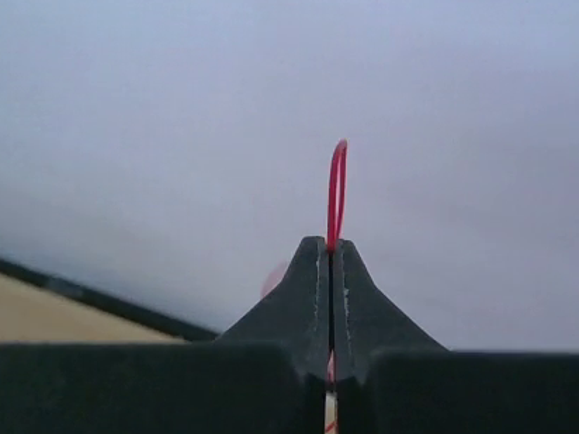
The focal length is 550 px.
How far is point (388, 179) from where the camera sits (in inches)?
18.61

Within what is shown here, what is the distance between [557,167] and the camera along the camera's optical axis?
40.5 centimetres

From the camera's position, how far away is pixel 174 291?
0.724m

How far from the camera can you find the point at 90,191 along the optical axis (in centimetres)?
64.0

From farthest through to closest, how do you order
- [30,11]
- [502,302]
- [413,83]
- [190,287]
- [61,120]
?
[190,287], [61,120], [502,302], [30,11], [413,83]

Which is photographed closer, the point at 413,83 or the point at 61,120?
the point at 413,83

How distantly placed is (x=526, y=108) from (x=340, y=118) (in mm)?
145

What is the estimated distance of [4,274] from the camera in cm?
79.6

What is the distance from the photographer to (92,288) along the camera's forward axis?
791 mm

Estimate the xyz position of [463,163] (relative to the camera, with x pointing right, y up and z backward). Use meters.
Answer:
(0.141, 0.043, -0.434)

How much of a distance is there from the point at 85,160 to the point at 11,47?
131 millimetres

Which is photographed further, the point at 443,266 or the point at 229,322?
the point at 229,322

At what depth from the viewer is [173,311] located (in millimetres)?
759

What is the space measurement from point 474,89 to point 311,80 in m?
0.127

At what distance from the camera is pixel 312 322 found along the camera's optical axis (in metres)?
0.089

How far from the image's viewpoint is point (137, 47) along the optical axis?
473 millimetres

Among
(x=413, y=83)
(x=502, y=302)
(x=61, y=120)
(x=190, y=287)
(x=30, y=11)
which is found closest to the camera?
(x=413, y=83)

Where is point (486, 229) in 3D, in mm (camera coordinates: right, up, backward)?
(174, -11, -472)

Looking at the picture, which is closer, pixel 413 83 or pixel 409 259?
pixel 413 83

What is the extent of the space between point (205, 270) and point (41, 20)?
1.033 feet

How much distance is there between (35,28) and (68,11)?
46mm

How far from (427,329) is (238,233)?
231 mm

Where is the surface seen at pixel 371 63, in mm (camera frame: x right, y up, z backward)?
(61, 114, -403)
